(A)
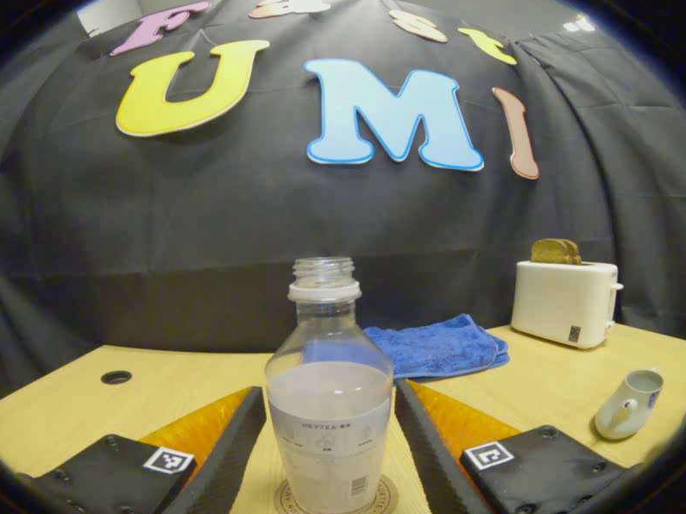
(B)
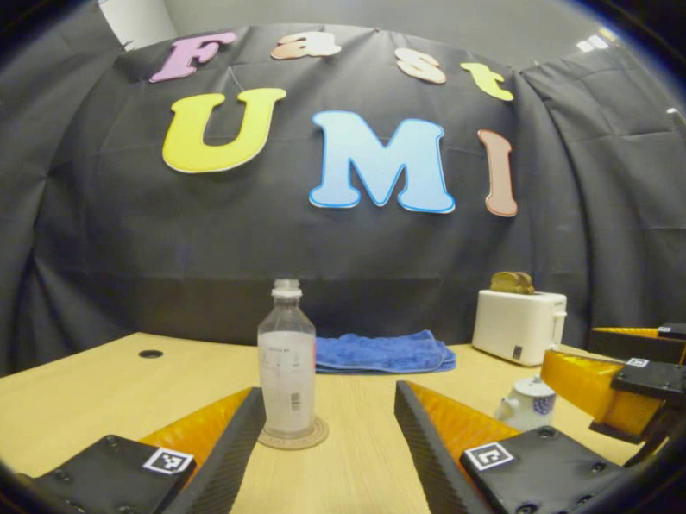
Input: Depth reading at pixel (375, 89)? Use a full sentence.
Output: In camera coordinates, pixel (375, 89) has a depth of 69.8 cm.
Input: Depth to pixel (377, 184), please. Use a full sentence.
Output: Pixel (377, 184) lies at roughly 65.9 cm from the camera.
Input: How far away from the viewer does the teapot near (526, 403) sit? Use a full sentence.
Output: The teapot near (526, 403) lies at roughly 22.3 cm from the camera.
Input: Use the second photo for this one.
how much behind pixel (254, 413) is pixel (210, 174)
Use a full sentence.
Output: Depth-wise, pixel (210, 174) exceeds pixel (254, 413) by 50.5 cm.
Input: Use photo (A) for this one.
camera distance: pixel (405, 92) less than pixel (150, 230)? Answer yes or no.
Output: No.
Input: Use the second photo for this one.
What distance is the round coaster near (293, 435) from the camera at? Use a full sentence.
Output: The camera is separated from the round coaster near (293, 435) by 25.6 cm.
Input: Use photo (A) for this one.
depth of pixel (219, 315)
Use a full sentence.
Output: The depth at pixel (219, 315) is 44.7 cm.
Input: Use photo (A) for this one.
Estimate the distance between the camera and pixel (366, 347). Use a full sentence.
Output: The camera sees pixel (366, 347) at a depth of 12.3 cm.
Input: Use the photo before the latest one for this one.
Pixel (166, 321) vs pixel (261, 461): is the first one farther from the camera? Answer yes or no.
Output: Yes.
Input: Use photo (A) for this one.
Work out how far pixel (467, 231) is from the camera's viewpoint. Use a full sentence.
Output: Pixel (467, 231) appears at a camera distance of 52.2 cm.
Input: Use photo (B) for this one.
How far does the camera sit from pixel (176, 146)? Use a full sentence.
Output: The distance between the lens and pixel (176, 146) is 60.9 cm.
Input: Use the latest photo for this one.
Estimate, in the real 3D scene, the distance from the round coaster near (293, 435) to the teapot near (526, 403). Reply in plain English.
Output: Straight-line distance, the round coaster near (293, 435) to the teapot near (526, 403): 28.0 cm.
